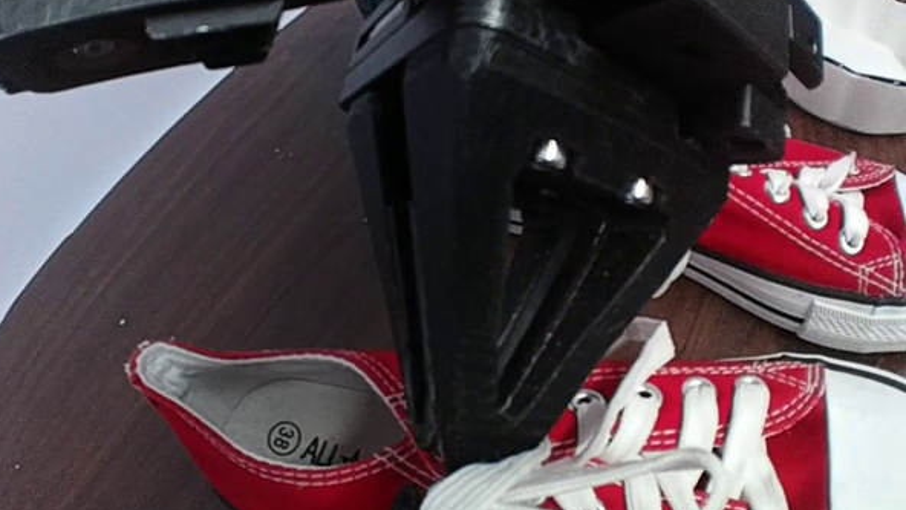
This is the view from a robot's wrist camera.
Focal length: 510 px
<question>Name the side of the white rubber toe cap located at <866, 400> where the insole located at <291, 420> is, left or right.</question>
<answer>Left.</answer>
<question>Scanning the camera image from right to left, does the shoe located at <802, 248> show up earlier than the gripper?</question>
<answer>Yes.</answer>
<question>Seen from the camera, does reaching the white rubber toe cap located at <866, 400> from its right put the hand between the insole located at <291, 420> and the white rubber toe cap located at <866, 400>?</question>
<answer>No.</answer>
<question>Cutting away the image from the top down, is the white rubber toe cap located at <866, 400> gone before the shoe located at <802, 248>?</question>
<answer>No.</answer>
<question>Which statement about distance from the camera is false: the insole located at <291, 420> is nearer or the white rubber toe cap located at <866, 400> is nearer?</question>
<answer>The insole is nearer.</answer>
